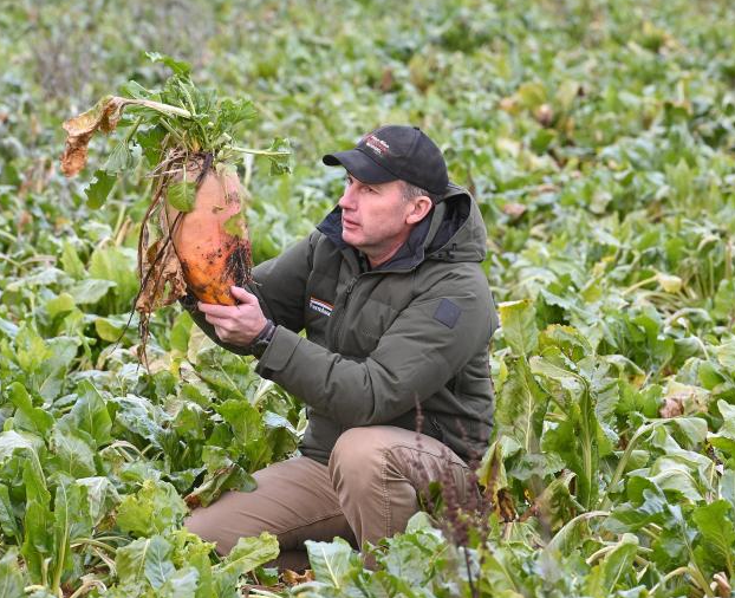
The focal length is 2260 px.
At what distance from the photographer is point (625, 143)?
16831mm

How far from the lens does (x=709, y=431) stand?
28.4 ft

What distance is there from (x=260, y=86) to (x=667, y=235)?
6.92m

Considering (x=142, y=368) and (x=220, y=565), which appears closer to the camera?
(x=220, y=565)

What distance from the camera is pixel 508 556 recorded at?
603 cm

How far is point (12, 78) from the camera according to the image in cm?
1675

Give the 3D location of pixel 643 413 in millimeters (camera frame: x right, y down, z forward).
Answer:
(1097, 454, 8996)

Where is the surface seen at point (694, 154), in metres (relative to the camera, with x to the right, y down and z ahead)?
(2.30, -1.02, 15.90)

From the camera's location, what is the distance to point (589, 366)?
8.17 m

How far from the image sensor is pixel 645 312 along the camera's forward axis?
10.6 m

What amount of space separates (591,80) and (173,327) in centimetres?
1156

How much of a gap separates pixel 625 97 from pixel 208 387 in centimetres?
1040

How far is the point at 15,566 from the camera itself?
6.33 meters

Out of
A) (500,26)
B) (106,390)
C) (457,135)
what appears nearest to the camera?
(106,390)

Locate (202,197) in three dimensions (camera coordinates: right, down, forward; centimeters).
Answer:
(-53, -32, 721)

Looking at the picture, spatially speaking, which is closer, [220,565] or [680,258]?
[220,565]

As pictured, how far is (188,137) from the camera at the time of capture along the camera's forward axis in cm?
729

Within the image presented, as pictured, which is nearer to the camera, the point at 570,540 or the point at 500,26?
the point at 570,540

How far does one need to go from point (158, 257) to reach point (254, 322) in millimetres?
435

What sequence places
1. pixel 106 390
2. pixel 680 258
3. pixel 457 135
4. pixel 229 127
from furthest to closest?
pixel 457 135
pixel 680 258
pixel 106 390
pixel 229 127

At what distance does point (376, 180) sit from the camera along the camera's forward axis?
7.41 metres

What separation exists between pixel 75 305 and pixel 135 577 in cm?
414

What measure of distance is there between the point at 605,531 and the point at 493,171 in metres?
7.72
